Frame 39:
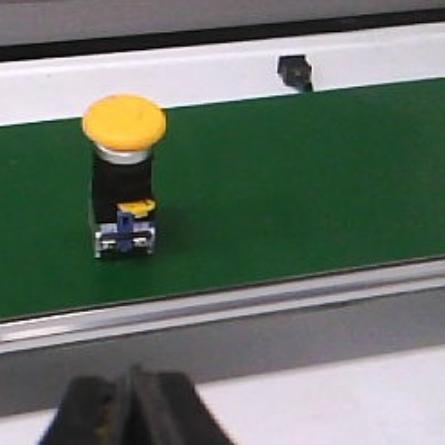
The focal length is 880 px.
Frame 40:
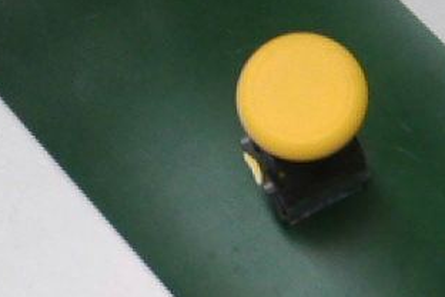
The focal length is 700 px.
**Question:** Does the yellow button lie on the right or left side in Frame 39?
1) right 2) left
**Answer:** 2

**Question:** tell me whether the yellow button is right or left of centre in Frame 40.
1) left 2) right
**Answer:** 2

